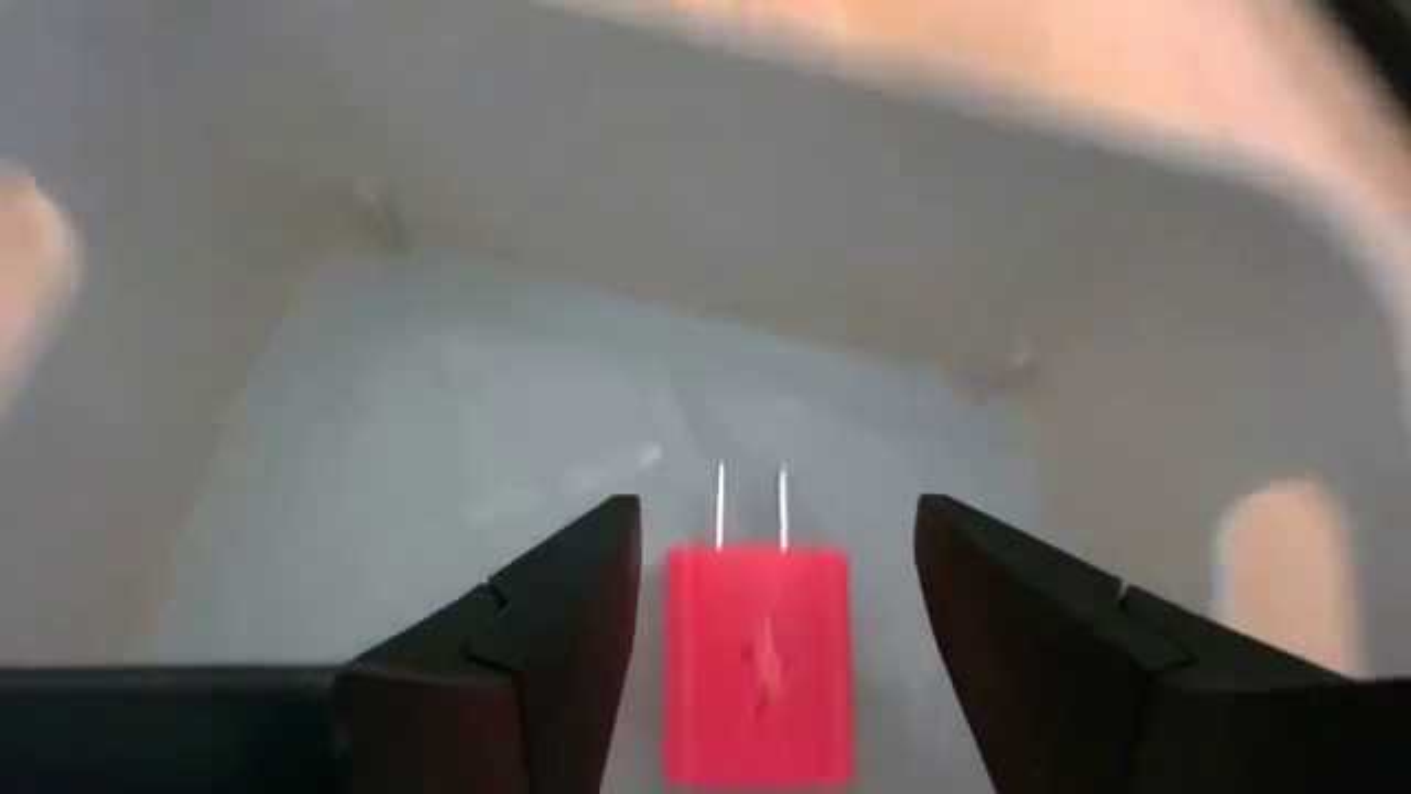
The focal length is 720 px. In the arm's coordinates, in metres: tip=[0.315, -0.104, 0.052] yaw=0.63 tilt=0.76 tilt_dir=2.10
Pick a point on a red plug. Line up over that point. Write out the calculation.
Red plug: pixel (761, 636)
Where the gripper would land: (765, 538)
Error right in the image ≈ 0.000 m
Error up in the image ≈ -0.016 m
Image right, in the arm's axes = (cos(yaw), sin(yaw)) = (cos(0.63), sin(0.63)) = (0.808, 0.589)
Image up, in the arm's axes = (-sin(yaw), cos(yaw)) = (-0.589, 0.808)
Move = error right · image right + error up · image up = 0.000 · (0.808, 0.589) + (-0.016) · (-0.589, 0.808) = (0.009, -0.013) m
Target = tip + move = (0.315, -0.104) + (0.009, -0.013) = (0.324, -0.117) m
Distance to move = √(0.009² + (-0.013)²) = 0.016 m
Already lined up (within 0.02 m)? 0.016 < 0.02, so yes
